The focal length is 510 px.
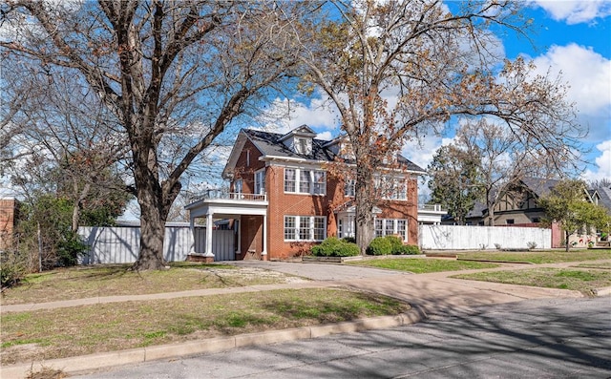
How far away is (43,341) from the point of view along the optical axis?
7.24 m

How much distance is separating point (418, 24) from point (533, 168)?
15.5 m

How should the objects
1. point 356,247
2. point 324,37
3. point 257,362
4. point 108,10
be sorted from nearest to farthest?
point 257,362 → point 108,10 → point 324,37 → point 356,247

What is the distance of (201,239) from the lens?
1173 inches

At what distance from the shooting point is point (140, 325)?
27.1 ft

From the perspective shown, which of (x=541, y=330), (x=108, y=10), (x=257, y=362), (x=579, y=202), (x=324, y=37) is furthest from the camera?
(x=579, y=202)

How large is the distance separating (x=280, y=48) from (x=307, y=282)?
685cm

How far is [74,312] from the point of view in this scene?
9.49 meters

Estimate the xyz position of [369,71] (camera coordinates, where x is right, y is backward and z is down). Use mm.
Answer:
(3284, -25781, -6034)

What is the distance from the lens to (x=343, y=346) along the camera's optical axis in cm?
755

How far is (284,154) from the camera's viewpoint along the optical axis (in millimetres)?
29047

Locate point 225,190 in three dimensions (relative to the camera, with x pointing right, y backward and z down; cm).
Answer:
(-488, -3097, 6)

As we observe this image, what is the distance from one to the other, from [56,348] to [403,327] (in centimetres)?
564

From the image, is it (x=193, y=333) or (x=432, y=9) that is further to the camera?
(x=432, y=9)

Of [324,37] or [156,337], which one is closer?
[156,337]

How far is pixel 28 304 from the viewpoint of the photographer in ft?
35.8

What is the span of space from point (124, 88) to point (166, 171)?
4433mm

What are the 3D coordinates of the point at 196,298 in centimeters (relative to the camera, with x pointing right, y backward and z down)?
(-240, -1112, 239)

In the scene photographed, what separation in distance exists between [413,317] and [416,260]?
1267 centimetres

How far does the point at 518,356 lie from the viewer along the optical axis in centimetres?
654

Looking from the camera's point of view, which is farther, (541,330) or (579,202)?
(579,202)

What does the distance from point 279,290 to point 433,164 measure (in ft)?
152

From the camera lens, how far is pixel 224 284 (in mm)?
13758
